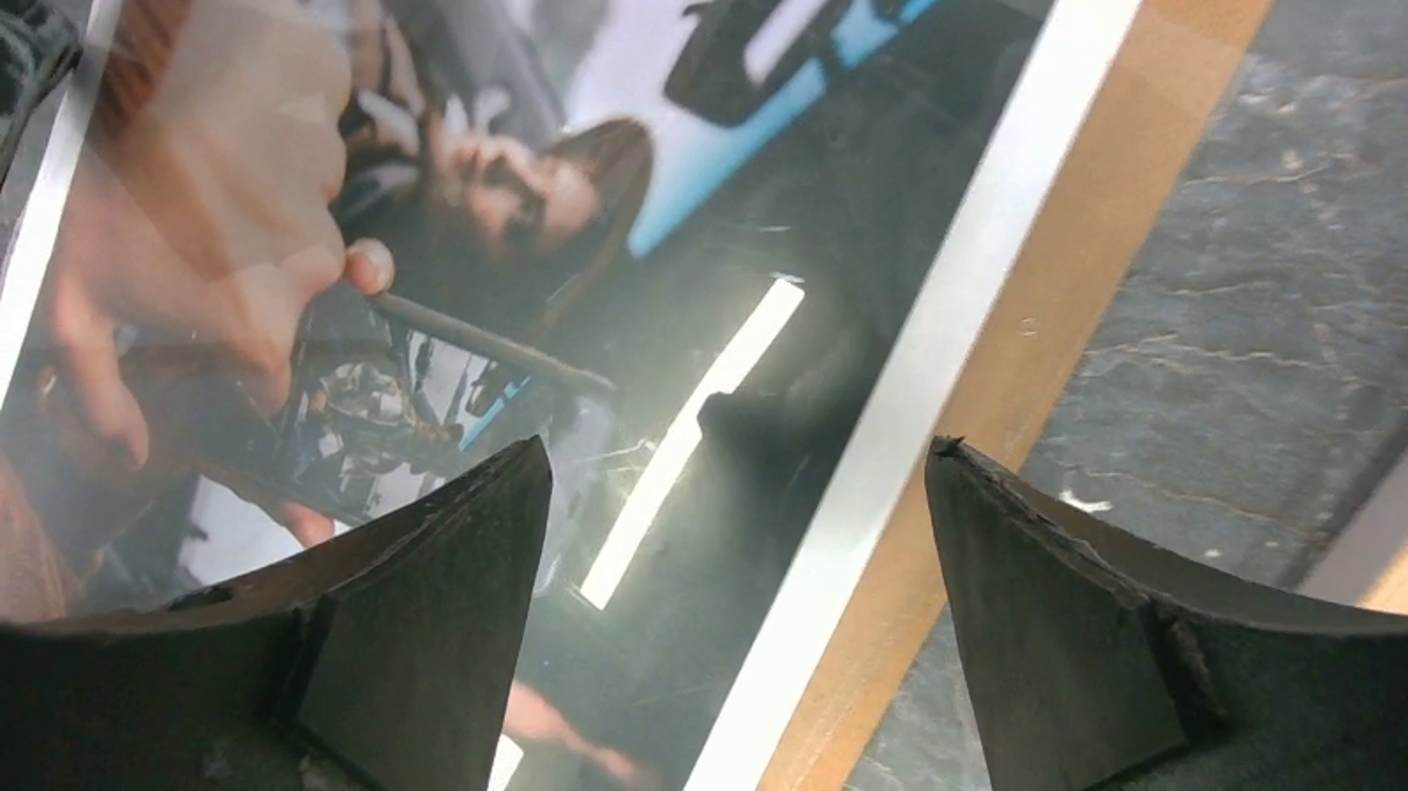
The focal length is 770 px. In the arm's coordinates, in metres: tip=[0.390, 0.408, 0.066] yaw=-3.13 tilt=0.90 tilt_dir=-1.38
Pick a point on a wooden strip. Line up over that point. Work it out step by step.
Wooden strip: pixel (1207, 4)
Going straight down, the gripper lands at: (779, 434)
Error right in the image ≈ 0.098 m
Error up in the image ≈ 0.098 m
Image right, in the arm's axes = (cos(yaw), sin(yaw)) = (cos(-3.13), sin(-3.13)) = (-1.000, -0.012)
Image up, in the arm's axes = (-sin(yaw), cos(yaw)) = (0.012, -1.000)
Move = error right × image right + error up × image up = 0.098 × (-1.000, -0.012) + 0.098 × (0.012, -1.000) = (-0.097, -0.099) m
Goal = tip + move = (0.390, 0.408) + (-0.097, -0.099) = (0.293, 0.309) m
Length of the move = √((-0.097)² + (-0.099)²) = 0.139 m
Lined up to begin with (within 0.02 m)? 0.139 ≥ 0.02, so no
